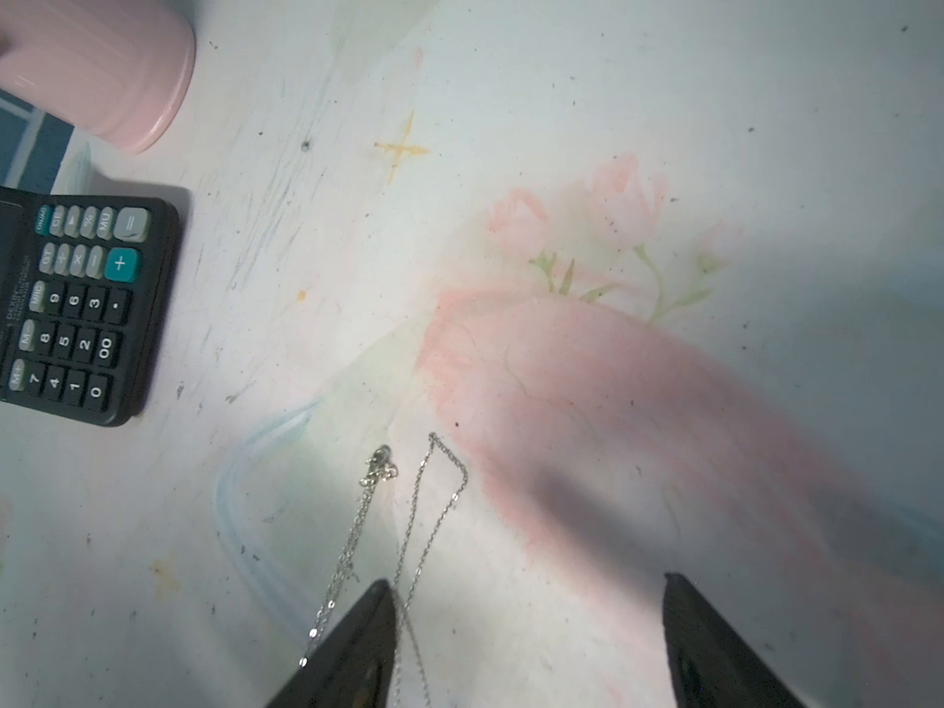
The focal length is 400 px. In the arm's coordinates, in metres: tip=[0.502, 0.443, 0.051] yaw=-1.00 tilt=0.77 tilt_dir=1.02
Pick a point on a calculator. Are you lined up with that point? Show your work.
Calculator: at (50, 305)
Spot straight below the gripper: (555, 565)
Gap right in the picture ≈ -0.284 m
Gap up in the picture ≈ 0.105 m
Picture right, in the arm's axes = (cos(yaw), sin(yaw)) = (cos(-1.00), sin(-1.00)) = (0.540, -0.841)
Picture up, in the arm's axes = (-sin(yaw), cos(yaw)) = (0.841, 0.540)
Move = gap right × picture right + gap up × picture up = -0.284 × (0.540, -0.841) + 0.105 × (0.841, 0.540) = (-0.065, 0.296) m
Target = tip + move = (0.502, 0.443) + (-0.065, 0.296) = (0.437, 0.739) m
Distance to move = √((-0.065)² + 0.296²) = 0.303 m
Lined up (within 0.02 m)? 0.303 ≥ 0.02, so no
